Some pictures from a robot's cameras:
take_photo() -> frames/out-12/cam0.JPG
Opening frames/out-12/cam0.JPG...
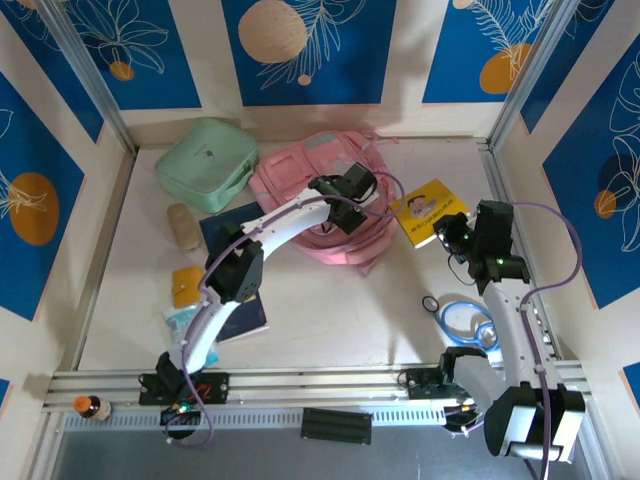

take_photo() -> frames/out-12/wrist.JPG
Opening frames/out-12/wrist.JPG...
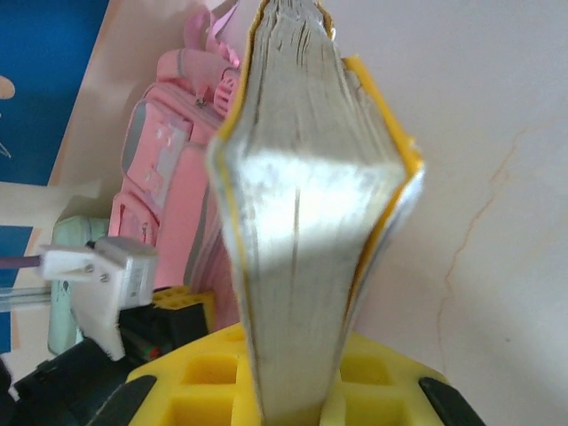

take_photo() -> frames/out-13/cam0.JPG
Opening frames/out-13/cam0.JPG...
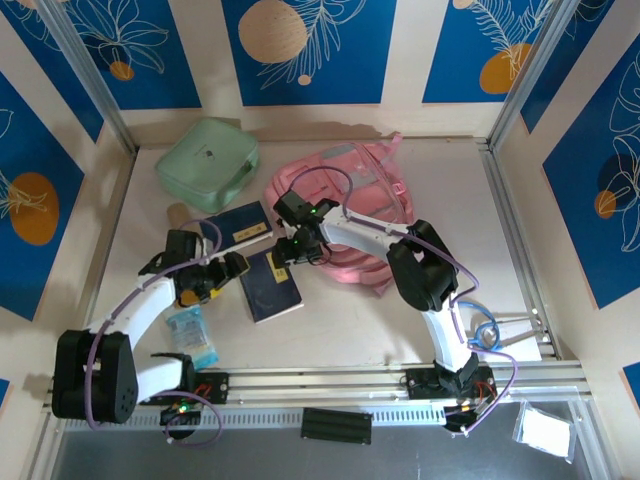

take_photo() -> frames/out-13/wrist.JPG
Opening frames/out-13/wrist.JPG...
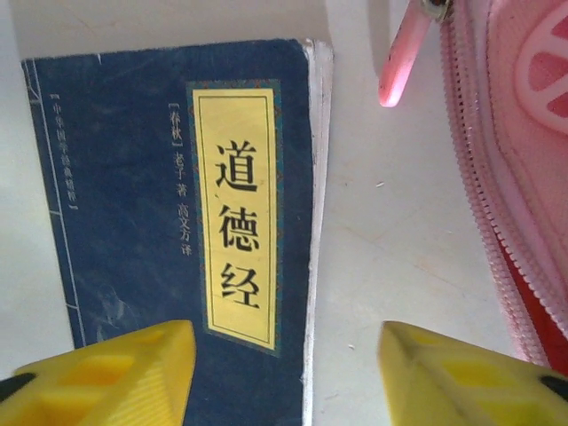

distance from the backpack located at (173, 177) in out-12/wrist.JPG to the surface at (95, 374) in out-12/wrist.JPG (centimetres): 20.5
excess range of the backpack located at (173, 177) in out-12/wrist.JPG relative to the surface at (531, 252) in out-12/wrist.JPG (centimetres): 16.8
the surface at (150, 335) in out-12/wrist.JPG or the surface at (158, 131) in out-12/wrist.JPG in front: surface at (150, 335) in out-12/wrist.JPG
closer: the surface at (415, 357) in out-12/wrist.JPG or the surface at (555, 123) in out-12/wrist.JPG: surface at (555, 123) in out-12/wrist.JPG
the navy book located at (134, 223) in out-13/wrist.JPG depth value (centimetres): 14.1
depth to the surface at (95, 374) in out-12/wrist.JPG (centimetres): 22.6
